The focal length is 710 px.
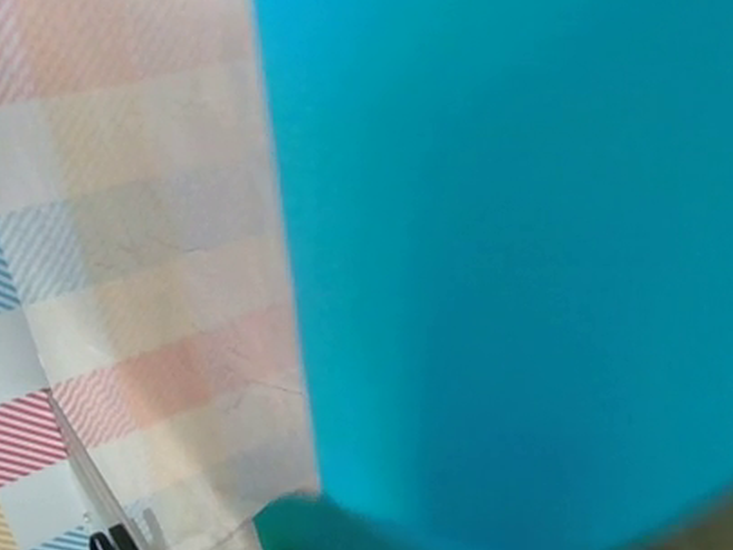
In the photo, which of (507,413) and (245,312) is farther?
(245,312)

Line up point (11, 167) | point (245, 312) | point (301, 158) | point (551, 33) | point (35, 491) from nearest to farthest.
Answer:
1. point (551, 33)
2. point (301, 158)
3. point (245, 312)
4. point (11, 167)
5. point (35, 491)

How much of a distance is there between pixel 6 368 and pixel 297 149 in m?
0.647

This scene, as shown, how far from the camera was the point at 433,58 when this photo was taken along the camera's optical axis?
0.078 m

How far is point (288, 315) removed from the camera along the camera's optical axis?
0.463 feet

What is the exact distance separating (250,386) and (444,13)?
119mm

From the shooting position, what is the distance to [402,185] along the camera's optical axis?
3.50 inches

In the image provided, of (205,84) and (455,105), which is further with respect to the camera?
(205,84)

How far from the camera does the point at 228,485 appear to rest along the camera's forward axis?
0.729 feet

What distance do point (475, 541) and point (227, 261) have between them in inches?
3.49

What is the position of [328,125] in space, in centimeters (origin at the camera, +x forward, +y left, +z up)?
(9.9, 0.5, 2.0)

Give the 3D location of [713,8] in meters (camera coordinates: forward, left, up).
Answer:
(0.052, -0.025, 0.019)

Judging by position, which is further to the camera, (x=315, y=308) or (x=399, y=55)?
(x=315, y=308)

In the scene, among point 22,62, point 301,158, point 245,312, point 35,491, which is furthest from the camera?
point 35,491

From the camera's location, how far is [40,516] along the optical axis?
717 mm

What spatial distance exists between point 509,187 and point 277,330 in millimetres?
83

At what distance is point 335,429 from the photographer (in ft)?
0.419

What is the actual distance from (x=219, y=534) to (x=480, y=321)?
20.9 cm

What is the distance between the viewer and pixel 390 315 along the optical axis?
0.326ft

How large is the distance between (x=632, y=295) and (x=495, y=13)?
1.17 inches

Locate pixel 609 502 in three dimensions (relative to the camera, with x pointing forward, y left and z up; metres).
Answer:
(0.074, -0.026, -0.025)

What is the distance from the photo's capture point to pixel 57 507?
0.725 metres

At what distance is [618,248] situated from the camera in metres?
0.065
